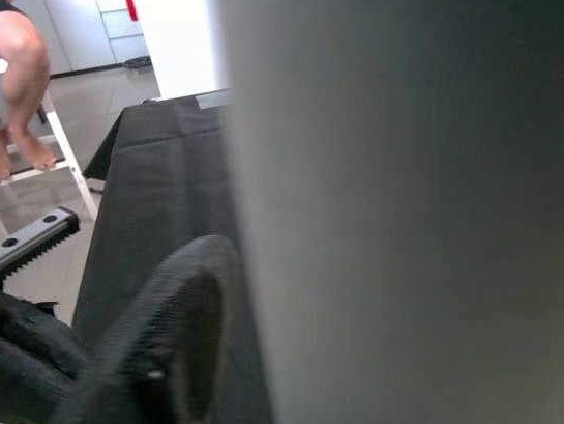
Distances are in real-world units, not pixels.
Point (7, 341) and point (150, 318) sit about 115mm from each other.
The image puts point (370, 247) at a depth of 51mm.
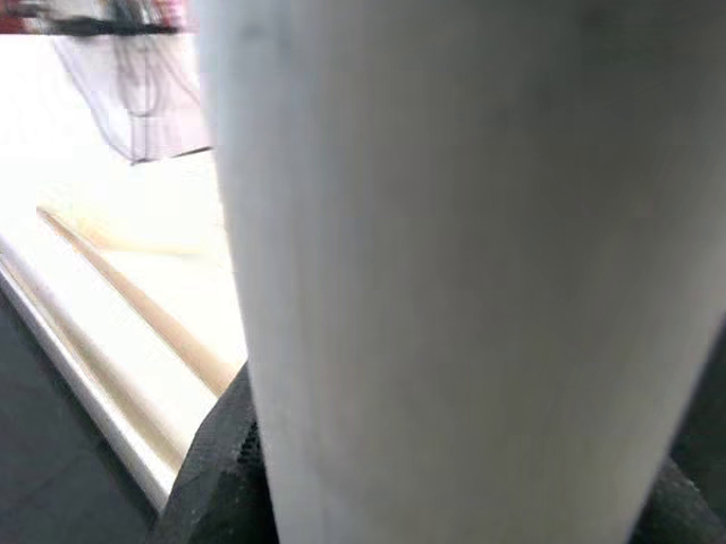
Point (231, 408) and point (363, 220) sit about 40mm from each other.
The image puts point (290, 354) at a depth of 52mm.
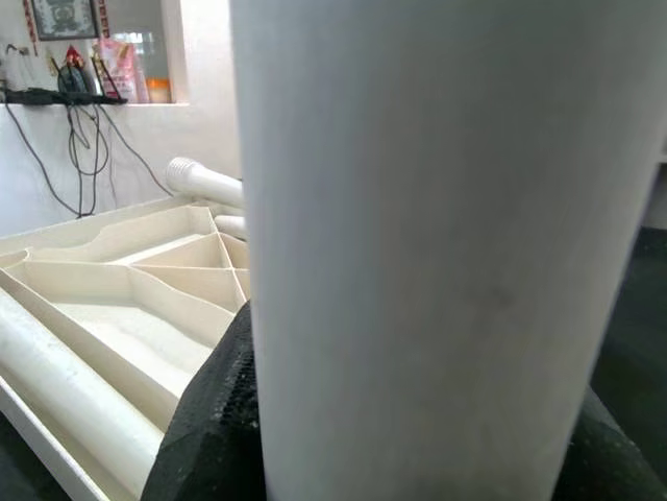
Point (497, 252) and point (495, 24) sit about 22mm from each other.
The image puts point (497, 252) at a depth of 45mm.
